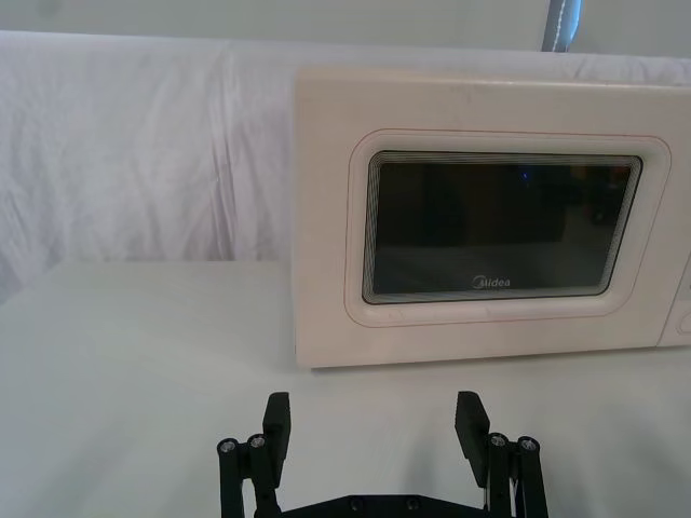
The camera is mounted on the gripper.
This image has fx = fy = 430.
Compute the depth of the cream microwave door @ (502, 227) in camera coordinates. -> It's roughly 347 mm from the lens.
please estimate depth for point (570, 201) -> Around 347 mm.
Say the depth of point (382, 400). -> 355 mm, roughly.
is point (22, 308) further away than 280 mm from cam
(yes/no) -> Yes
